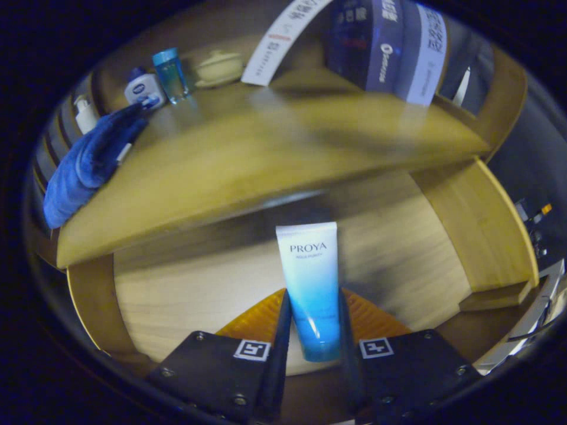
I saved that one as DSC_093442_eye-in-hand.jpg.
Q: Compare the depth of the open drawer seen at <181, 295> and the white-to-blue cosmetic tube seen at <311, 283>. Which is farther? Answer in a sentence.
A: From the camera's viewpoint, the farther of the open drawer seen at <181, 295> and the white-to-blue cosmetic tube seen at <311, 283> is the open drawer.
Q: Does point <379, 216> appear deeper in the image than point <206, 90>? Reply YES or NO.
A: NO
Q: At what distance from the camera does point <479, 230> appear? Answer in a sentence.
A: The distance from the camera to point <479, 230> comes out to 12.0 cm.
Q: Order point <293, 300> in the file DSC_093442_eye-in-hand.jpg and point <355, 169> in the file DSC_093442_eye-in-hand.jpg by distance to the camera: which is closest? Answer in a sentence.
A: Comparing point <293, 300> in the file DSC_093442_eye-in-hand.jpg with point <355, 169> in the file DSC_093442_eye-in-hand.jpg, the nearer to the camera is point <355, 169> in the file DSC_093442_eye-in-hand.jpg.
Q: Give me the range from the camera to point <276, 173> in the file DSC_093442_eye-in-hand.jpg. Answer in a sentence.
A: Point <276, 173> in the file DSC_093442_eye-in-hand.jpg has a depth from the camera of 10.3 cm.
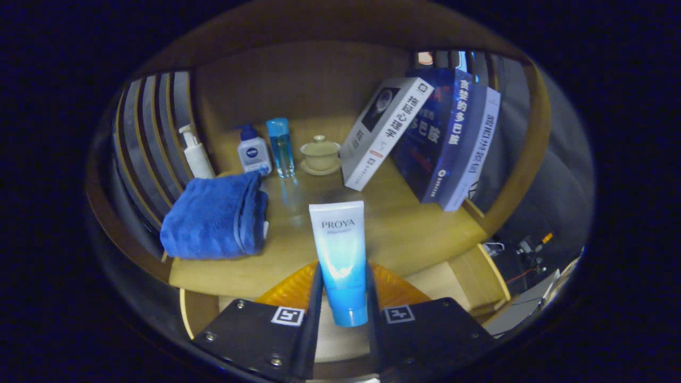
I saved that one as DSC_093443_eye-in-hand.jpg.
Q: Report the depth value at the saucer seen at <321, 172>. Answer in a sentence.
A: The saucer seen at <321, 172> sits 33.3 cm from the camera.
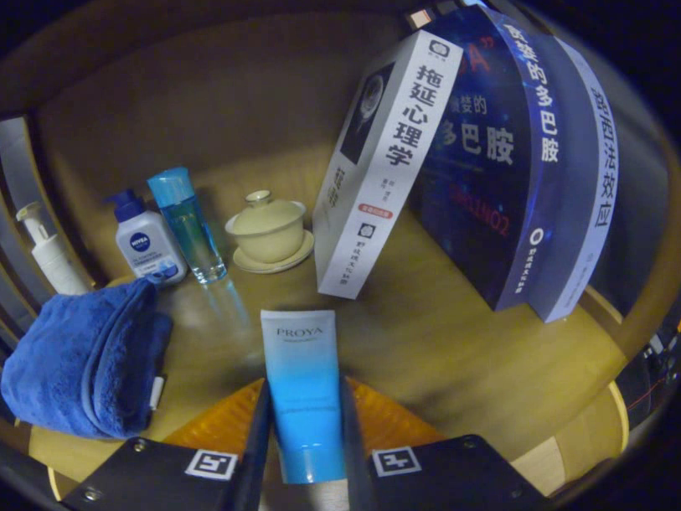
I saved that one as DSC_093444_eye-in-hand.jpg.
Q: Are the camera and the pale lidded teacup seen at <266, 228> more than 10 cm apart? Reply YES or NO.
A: YES
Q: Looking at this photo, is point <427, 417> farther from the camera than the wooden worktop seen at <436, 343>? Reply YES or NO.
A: NO
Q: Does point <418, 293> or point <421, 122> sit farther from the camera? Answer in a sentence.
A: As for point <418, 293> and point <421, 122>, the farther away is point <418, 293>.
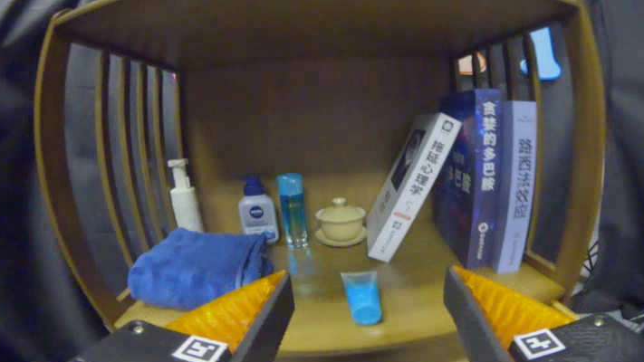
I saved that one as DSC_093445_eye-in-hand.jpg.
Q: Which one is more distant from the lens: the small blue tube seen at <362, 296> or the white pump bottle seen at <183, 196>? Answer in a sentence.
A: Depth comparison of the small blue tube seen at <362, 296> and the white pump bottle seen at <183, 196>: the farther is the white pump bottle.
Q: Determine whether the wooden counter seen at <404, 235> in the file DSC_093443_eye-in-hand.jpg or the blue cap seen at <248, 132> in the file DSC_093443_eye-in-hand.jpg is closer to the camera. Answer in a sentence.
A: Between the wooden counter seen at <404, 235> in the file DSC_093443_eye-in-hand.jpg and the blue cap seen at <248, 132> in the file DSC_093443_eye-in-hand.jpg, the lens is nearest to the wooden counter.
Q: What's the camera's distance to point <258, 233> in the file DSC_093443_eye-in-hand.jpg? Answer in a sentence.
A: From the lens, point <258, 233> in the file DSC_093443_eye-in-hand.jpg is about 20.3 cm away.
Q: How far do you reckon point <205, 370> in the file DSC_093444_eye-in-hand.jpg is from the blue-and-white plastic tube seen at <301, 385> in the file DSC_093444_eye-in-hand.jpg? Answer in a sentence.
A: Point <205, 370> in the file DSC_093444_eye-in-hand.jpg and the blue-and-white plastic tube seen at <301, 385> in the file DSC_093444_eye-in-hand.jpg are 9.4 cm apart.
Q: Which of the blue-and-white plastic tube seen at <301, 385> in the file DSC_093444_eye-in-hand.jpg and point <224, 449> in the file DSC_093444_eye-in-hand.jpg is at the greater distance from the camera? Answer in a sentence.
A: From the camera's viewpoint, the farther of the blue-and-white plastic tube seen at <301, 385> in the file DSC_093444_eye-in-hand.jpg and point <224, 449> in the file DSC_093444_eye-in-hand.jpg is the blue-and-white plastic tube seen at <301, 385> in the file DSC_093444_eye-in-hand.jpg.
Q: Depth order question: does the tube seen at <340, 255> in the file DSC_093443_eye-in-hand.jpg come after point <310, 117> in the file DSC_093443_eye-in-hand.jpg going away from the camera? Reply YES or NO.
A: NO
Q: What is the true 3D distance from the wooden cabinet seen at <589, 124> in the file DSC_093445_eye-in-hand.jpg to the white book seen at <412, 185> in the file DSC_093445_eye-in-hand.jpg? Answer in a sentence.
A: The wooden cabinet seen at <589, 124> in the file DSC_093445_eye-in-hand.jpg and the white book seen at <412, 185> in the file DSC_093445_eye-in-hand.jpg sit about 23.8 cm from each other.
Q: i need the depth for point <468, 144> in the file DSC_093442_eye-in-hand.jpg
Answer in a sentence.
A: The image puts point <468, 144> in the file DSC_093442_eye-in-hand.jpg at a depth of 9.9 cm.
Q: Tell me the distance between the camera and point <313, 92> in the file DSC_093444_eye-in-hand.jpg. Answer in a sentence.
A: Relative to the camera, point <313, 92> in the file DSC_093444_eye-in-hand.jpg sits at a depth of 26.3 cm.
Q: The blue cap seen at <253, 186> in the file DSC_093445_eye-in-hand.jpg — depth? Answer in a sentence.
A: Looking through the camera, the blue cap seen at <253, 186> in the file DSC_093445_eye-in-hand.jpg is about 47.9 cm away.
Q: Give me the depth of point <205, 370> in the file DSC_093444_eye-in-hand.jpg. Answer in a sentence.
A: Point <205, 370> in the file DSC_093444_eye-in-hand.jpg lies at roughly 16.4 cm from the camera.
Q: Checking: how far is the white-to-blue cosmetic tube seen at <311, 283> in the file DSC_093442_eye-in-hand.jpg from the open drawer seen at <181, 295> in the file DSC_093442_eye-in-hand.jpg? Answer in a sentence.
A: The distance of the white-to-blue cosmetic tube seen at <311, 283> in the file DSC_093442_eye-in-hand.jpg from the open drawer seen at <181, 295> in the file DSC_093442_eye-in-hand.jpg is about 16.6 cm.
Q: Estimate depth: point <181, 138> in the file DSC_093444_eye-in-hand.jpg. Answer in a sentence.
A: Point <181, 138> in the file DSC_093444_eye-in-hand.jpg lies at roughly 24.7 cm from the camera.
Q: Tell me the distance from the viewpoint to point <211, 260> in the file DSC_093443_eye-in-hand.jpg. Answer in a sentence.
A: The camera depth at point <211, 260> in the file DSC_093443_eye-in-hand.jpg is 18.0 cm.
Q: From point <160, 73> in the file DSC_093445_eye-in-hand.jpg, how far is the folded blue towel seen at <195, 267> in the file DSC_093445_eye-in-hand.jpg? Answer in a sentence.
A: The vector from point <160, 73> in the file DSC_093445_eye-in-hand.jpg to the folded blue towel seen at <195, 267> in the file DSC_093445_eye-in-hand.jpg has a length of 34.7 cm.
